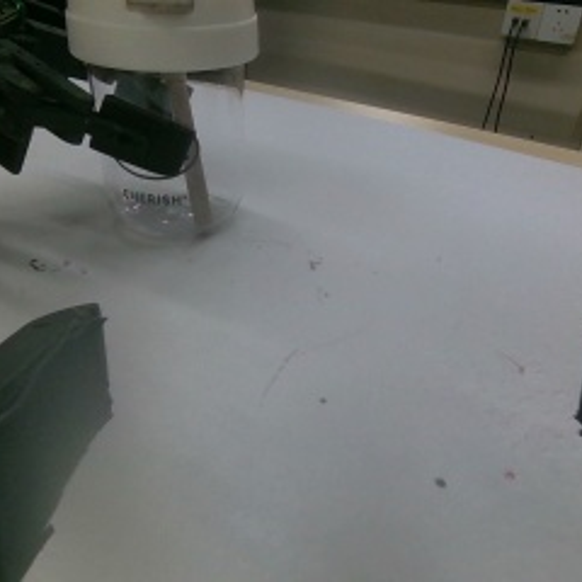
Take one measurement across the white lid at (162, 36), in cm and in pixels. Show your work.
Actual size: about 7.6 cm
Edges: (69, 36), (255, 36)
Size in the image = 255 - 69 = 186 px
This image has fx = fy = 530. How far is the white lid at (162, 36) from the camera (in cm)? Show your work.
Depth = focal length * actual size / size in the image = 530 * 7.6 / 186 = 21.7 cm
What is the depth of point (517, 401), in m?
0.185
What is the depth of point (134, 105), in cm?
21.4
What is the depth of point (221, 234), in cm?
27.7
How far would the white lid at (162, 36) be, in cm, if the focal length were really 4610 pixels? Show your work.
Depth = focal length * actual size / size in the image = 4610 * 7.6 / 186 = 188.4 cm
